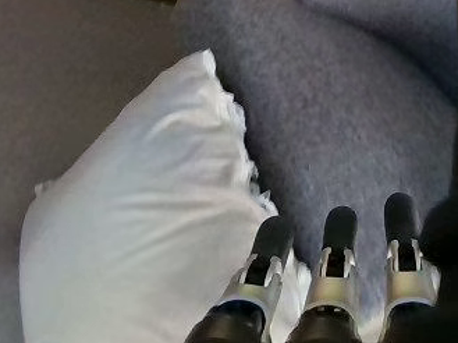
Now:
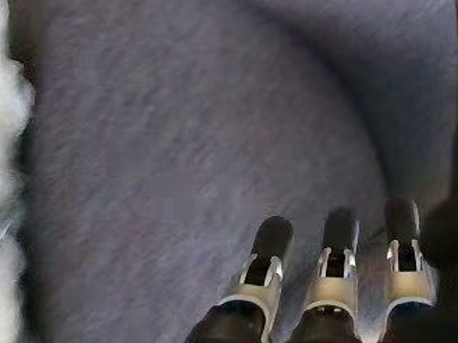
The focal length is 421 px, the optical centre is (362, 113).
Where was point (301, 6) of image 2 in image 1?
[379, 12]
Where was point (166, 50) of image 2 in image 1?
[310, 67]
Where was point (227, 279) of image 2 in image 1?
hidden
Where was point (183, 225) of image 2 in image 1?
[364, 183]
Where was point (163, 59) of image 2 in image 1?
[311, 73]
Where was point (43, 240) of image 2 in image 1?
[289, 203]
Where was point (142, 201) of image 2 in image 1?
[337, 170]
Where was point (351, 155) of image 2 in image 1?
[448, 125]
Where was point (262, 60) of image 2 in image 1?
[365, 62]
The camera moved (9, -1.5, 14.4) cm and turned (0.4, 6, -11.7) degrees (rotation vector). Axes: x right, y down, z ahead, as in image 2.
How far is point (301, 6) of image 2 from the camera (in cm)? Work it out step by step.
Same point in image 1: (379, 12)
Lens distortion: small
With the camera's turn undone = (379, 12) rotated by (-0.4, -6, 11.7) degrees = (355, 16)
Disparity in x = 355 − 301 = 54 px
Pixels from centre = 355 − 362 = -7 px
Depth = (focal length × move right − pixels from centre × move ahead) / disparity = (421 × 9 − (-7) × 14.4) / 54 = (3789 − (-100.8)) / 54 = 3889.8 / 54 = 72.0 cm
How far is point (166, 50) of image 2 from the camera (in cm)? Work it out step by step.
Same point in image 1: (310, 67)
Lens distortion: small
With the camera's turn undone = (310, 67) rotated by (-0.4, -6, 11.7) degrees = (275, 55)
Disparity in x = 275 − 166 = 109 px
Pixels from centre = 275 − 362 = -87 px
Depth = (focal length × move right − pixels from centre × move ahead) / disparity = (421 × 9 − (-87) × 14.4) / 109 = (3789 − (-1252.8)) / 109 = 5041.8 / 109 = 46.3 cm
